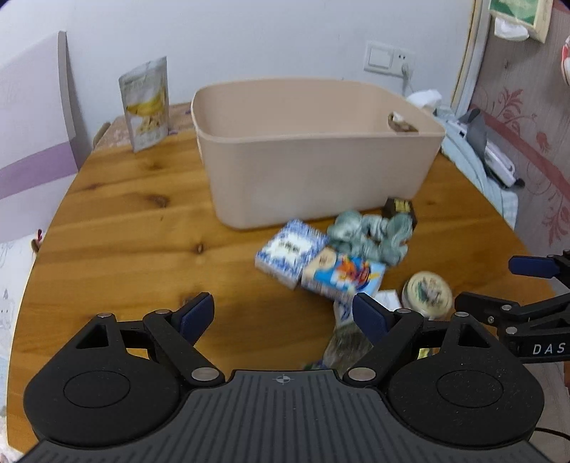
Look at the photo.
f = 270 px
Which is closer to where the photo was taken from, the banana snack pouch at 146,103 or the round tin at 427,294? round tin
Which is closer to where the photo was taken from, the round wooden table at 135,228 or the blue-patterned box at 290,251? blue-patterned box
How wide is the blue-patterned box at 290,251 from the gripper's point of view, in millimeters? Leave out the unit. 45
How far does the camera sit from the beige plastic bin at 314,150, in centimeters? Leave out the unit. 22.1
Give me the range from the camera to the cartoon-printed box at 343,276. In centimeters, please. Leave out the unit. 21.8
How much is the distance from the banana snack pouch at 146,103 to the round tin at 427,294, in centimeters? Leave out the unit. 49.6
